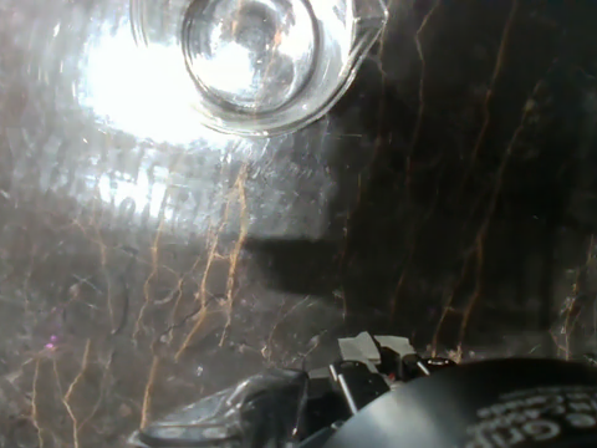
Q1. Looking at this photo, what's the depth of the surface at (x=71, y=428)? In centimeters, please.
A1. 35 cm

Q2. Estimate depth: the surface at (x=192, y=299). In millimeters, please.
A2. 335 mm

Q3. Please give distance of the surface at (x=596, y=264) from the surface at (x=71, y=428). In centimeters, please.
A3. 34 cm

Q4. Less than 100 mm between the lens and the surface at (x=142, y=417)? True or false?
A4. False

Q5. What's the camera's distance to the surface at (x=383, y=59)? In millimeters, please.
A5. 315 mm

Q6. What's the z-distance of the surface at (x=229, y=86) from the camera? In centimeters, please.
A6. 31 cm

